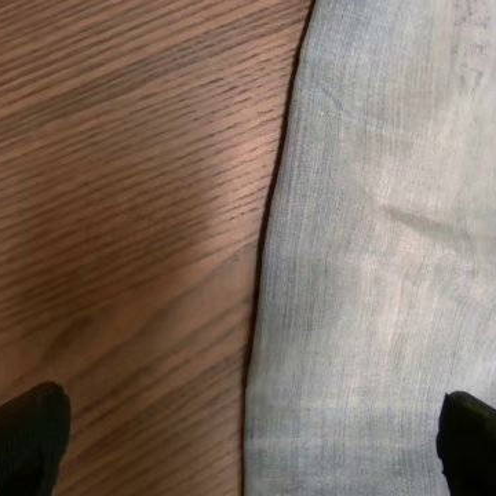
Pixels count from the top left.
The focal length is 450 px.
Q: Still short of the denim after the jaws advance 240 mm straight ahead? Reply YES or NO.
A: NO.
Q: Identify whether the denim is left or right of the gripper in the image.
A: Right.
